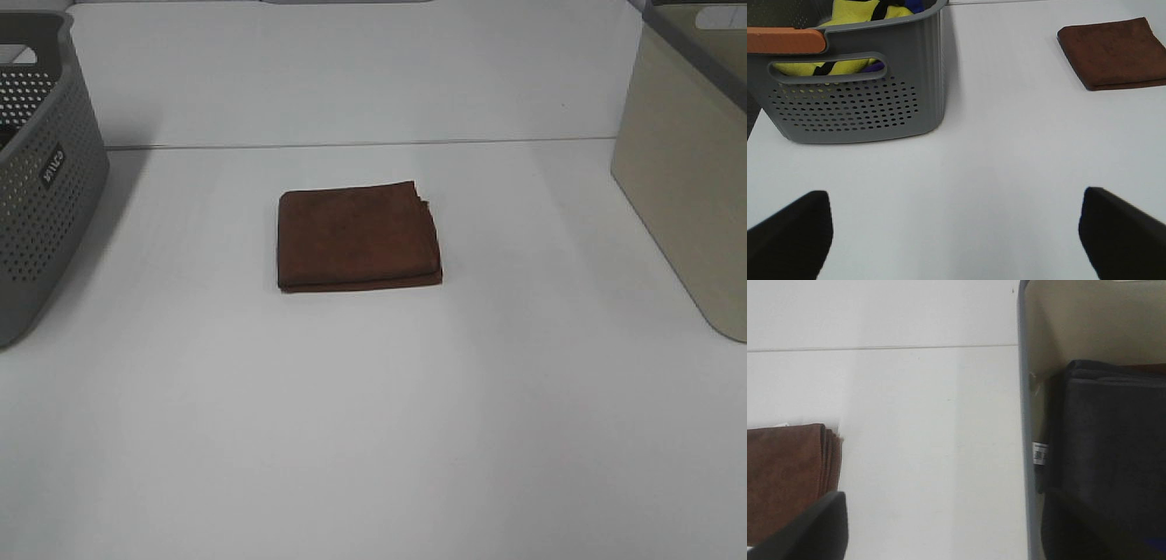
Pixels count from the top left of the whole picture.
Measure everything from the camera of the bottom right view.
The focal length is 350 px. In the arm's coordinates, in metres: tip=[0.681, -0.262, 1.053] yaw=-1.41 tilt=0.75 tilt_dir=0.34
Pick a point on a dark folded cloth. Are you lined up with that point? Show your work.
Dark folded cloth: at (1110, 437)
Going straight down, the gripper lands at: (978, 547)
Error right in the picture: about 0.151 m
Error up in the picture: about 0.113 m
Picture right, in the arm's axes = (cos(yaw), sin(yaw)) = (cos(-1.41), sin(-1.41)) = (0.160, -0.987)
Picture up, in the arm's axes = (-sin(yaw), cos(yaw)) = (0.987, 0.160)
Move = error right * picture right + error up * picture up = 0.151 * (0.160, -0.987) + 0.113 * (0.987, 0.160) = (0.136, -0.131) m
Target = tip + move = (0.681, -0.262) + (0.136, -0.131) = (0.817, -0.393) m
Distance to move = sqrt(0.136^2 + (-0.131)^2) = 0.189 m
Lined up (within 0.02 m)? 0.189 >= 0.02, so no
